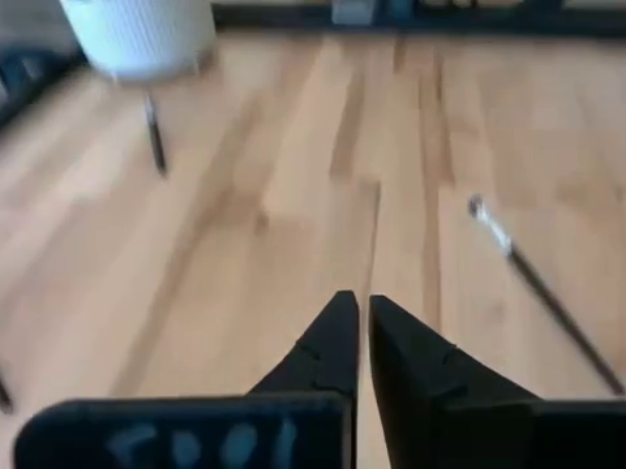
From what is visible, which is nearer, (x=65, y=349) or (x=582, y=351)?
(x=582, y=351)

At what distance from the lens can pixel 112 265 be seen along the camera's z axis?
0.963ft

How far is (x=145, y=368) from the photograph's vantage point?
0.787ft

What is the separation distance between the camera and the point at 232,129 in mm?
396

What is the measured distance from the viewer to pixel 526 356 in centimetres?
22.8

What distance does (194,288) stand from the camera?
0.28 m

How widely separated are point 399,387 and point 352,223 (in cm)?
23.3

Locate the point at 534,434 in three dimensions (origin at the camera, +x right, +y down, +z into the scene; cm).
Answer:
(2.0, 1.8, 3.7)

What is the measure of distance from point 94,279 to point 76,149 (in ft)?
0.54

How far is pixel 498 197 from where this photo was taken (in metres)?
0.32

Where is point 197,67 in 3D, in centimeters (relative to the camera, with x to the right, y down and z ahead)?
(-13.1, -19.1, 48.5)

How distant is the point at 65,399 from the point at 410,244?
0.23 metres

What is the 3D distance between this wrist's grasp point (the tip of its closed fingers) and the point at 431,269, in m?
0.18

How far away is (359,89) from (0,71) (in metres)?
0.39

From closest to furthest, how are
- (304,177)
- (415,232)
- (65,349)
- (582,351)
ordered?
(582,351)
(65,349)
(415,232)
(304,177)

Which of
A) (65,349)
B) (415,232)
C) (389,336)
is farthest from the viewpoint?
(415,232)

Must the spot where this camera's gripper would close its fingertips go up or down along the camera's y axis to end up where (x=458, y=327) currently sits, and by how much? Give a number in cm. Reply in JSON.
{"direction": "down", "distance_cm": 3.4}

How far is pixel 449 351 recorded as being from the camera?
7.3cm

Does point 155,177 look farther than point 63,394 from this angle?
Yes

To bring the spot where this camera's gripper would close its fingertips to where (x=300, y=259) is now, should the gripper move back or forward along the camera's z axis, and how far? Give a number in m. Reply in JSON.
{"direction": "forward", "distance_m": 0.177}

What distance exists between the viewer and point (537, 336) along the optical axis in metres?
0.24

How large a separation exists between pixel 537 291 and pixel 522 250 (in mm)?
33

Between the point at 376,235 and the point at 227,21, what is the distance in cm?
40.4

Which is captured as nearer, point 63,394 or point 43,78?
point 63,394

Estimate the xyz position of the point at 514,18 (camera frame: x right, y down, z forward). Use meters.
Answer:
(0.235, -0.252, 0.482)

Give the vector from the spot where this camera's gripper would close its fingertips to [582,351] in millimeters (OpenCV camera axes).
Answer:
(136, 45, 119)

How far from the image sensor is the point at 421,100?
1.347 feet
